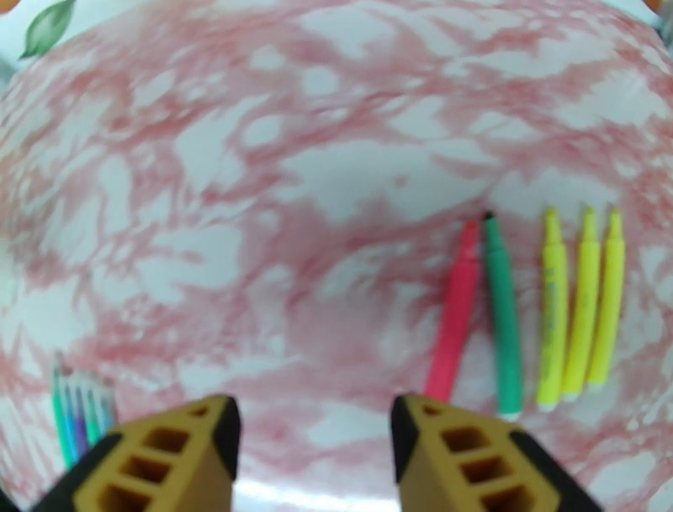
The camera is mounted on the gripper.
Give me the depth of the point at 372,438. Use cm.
17.6 cm
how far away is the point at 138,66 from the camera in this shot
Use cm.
29.2 cm
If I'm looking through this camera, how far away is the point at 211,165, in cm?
23.9 cm
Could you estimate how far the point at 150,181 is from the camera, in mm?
247 mm
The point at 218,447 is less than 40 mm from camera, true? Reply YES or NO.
NO
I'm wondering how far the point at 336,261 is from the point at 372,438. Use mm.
107 mm
